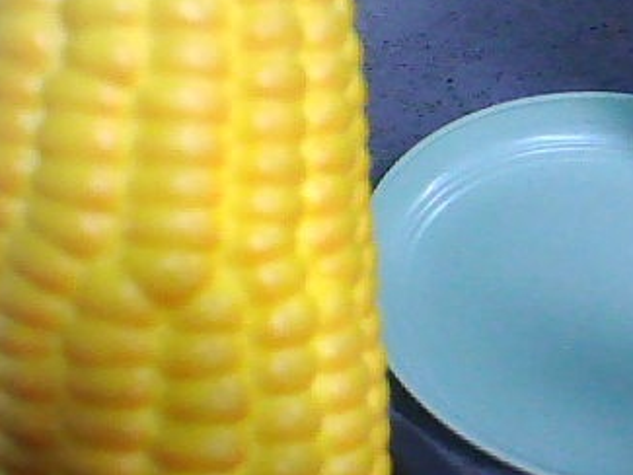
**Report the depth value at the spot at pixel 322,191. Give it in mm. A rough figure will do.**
92 millimetres

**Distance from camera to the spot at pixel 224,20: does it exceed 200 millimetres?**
no

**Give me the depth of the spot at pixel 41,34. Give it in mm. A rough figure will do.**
85 millimetres

